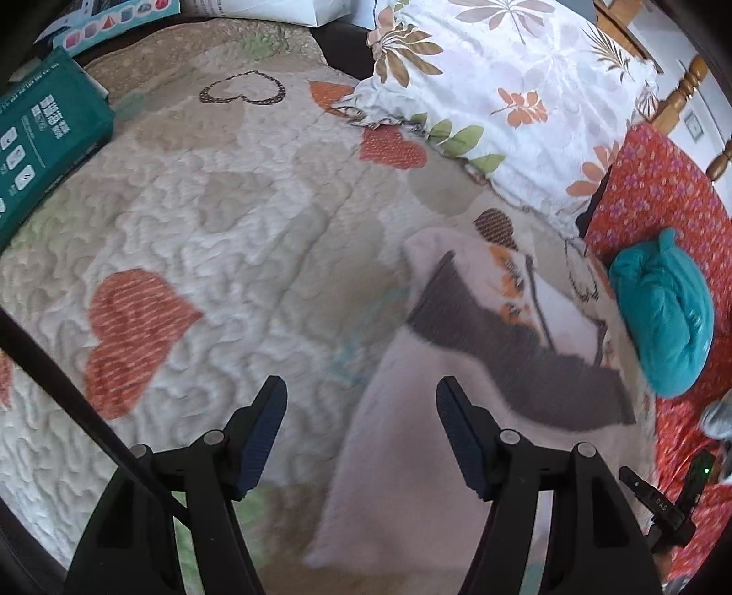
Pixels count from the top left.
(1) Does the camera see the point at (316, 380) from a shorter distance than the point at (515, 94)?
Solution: Yep
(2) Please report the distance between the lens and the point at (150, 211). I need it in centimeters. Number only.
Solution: 15.0
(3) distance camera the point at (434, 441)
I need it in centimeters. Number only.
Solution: 13.6
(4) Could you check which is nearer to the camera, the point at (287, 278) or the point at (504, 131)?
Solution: point at (287, 278)
